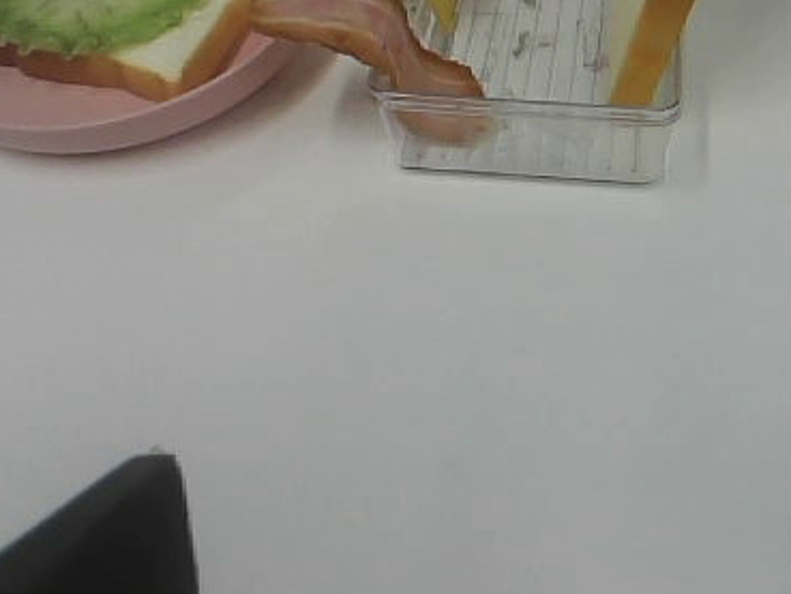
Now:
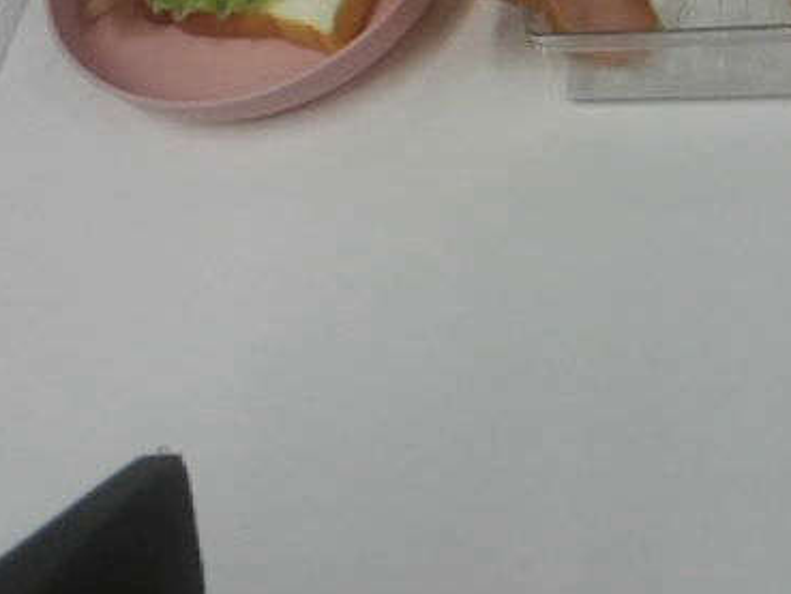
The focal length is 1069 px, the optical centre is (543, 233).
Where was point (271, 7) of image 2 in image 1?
[120, 54]
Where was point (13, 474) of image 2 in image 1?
out of view
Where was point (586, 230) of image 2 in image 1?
[406, 277]
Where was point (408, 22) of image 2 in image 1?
[253, 86]
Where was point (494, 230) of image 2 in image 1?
[317, 271]
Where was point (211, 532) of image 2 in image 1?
out of view
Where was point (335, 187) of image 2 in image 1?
[161, 222]
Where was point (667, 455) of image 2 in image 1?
[463, 479]
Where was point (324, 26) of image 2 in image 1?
[171, 76]
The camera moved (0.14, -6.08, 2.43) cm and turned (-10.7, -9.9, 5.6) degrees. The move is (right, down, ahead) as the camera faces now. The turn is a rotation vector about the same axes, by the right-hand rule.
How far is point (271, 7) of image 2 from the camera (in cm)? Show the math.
Match in image 1: (120, 54)
Lens distortion: small
Corrected for the turn = (120, 54) rotated by (10.7, 9.9, -5.6) degrees = (283, -111)
Parallax in y = -111 - 7 = -118 px
Pixels from centre = -111 - 233 = -344 px
Depth = (focal length · move down - pixels from centre · move ahead) / parallax = (1069 · (-6.08) - (-344) · 2.43) / (-118) = (-6499.52 - (-835.92)) / (-118) = -5663.6 / (-118) = 48.0 cm
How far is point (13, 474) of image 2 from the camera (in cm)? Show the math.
Match in image 1: out of view, so can't triangulate
Estimated depth ≈ 41.8 cm
